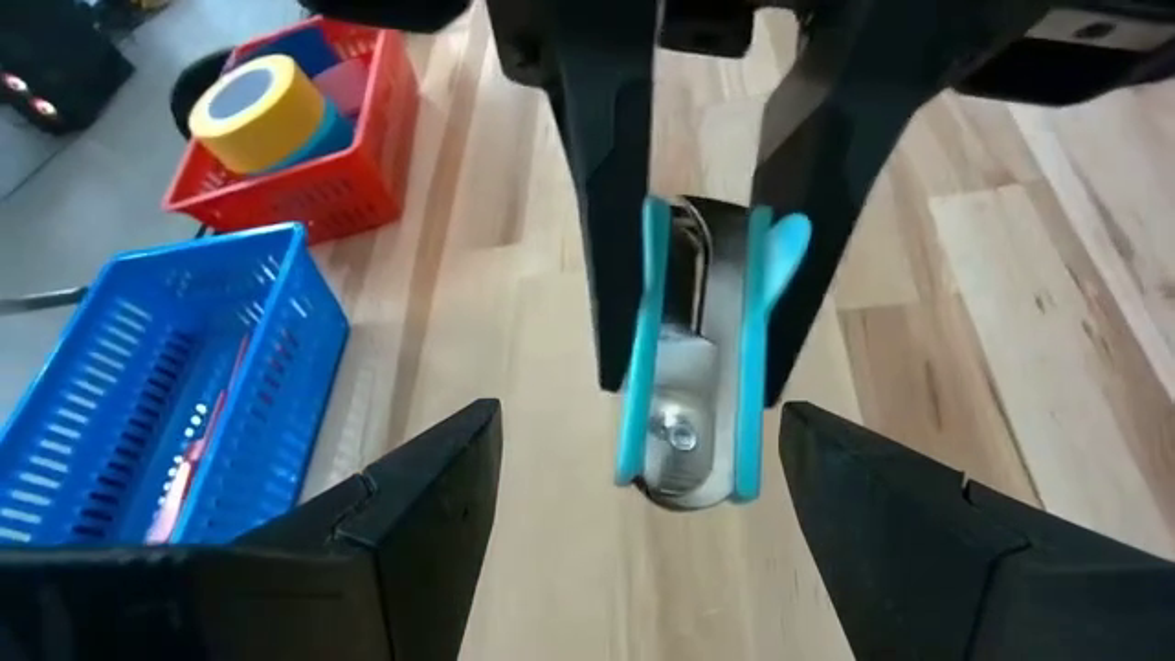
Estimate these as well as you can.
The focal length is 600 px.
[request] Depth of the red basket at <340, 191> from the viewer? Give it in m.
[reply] 0.302 meters
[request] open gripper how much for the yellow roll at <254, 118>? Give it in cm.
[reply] 5.7 centimeters
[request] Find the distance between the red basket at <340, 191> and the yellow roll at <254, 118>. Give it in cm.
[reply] 4.9 centimeters
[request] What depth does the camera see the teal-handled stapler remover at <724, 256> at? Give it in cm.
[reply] 10.5 centimeters
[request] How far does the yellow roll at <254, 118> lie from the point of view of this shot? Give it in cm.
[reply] 28.0 centimeters
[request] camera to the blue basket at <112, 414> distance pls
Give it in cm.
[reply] 26.8 centimeters
